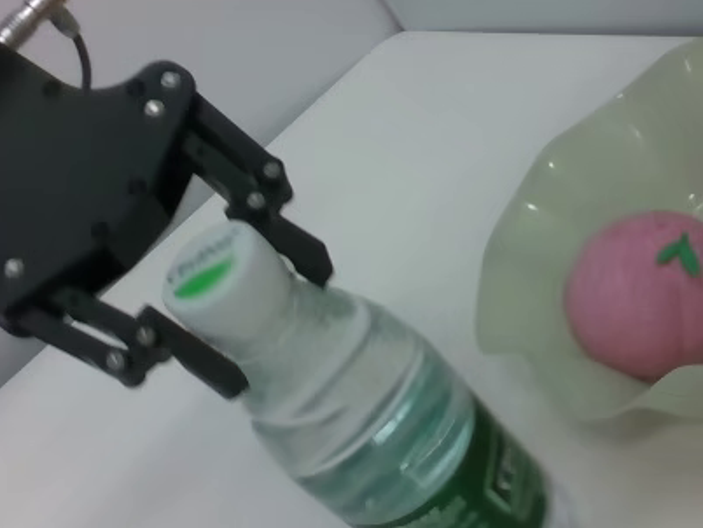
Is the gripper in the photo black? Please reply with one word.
Yes

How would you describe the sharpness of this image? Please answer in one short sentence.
The image is somewhat soft and slightly blurred.

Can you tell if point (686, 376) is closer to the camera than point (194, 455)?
yep

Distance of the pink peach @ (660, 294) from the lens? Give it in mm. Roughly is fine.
378 millimetres

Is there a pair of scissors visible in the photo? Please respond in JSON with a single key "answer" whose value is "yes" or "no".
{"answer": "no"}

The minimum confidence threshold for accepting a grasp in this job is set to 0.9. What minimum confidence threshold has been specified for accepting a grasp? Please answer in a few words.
A threshold of 0.9

